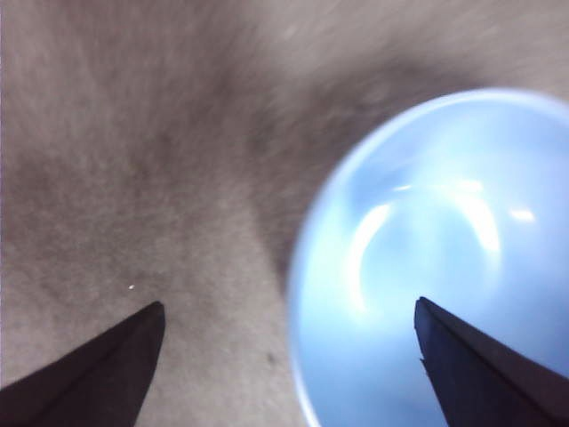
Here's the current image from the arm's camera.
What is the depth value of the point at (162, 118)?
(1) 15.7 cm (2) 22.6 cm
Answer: 1
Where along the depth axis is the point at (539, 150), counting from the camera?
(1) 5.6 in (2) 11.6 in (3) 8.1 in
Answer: 1
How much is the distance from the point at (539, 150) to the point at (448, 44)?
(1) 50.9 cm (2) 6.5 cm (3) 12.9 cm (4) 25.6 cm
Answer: 2
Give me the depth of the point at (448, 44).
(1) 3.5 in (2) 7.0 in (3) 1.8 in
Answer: 2
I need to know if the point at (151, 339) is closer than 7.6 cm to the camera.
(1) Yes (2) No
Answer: 2
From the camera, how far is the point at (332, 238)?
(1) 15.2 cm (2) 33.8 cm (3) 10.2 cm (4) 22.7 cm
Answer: 1
